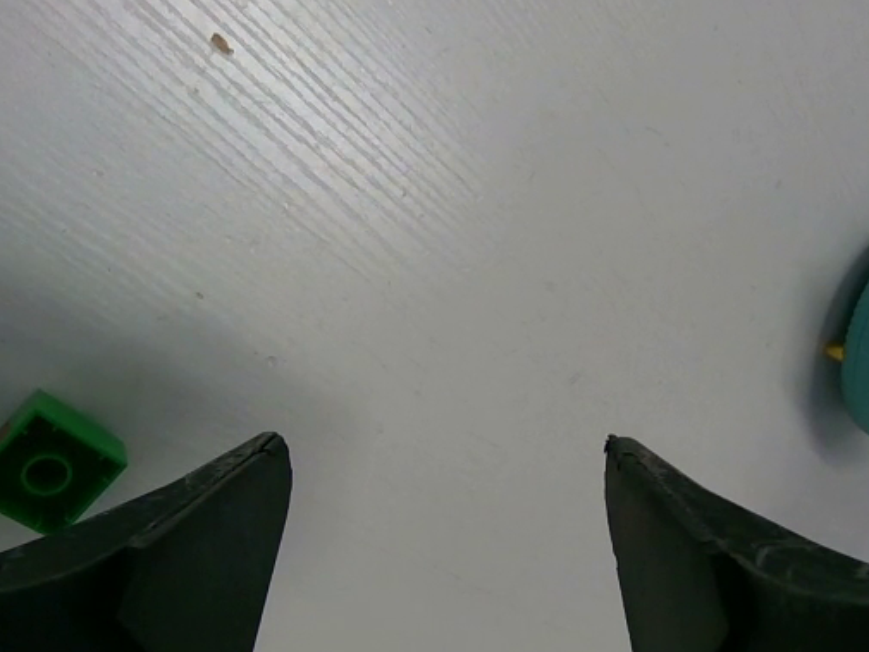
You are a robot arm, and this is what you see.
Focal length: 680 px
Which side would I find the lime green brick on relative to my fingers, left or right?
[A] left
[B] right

[A] left

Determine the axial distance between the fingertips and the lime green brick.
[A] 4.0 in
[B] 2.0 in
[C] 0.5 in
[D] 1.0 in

[D] 1.0 in

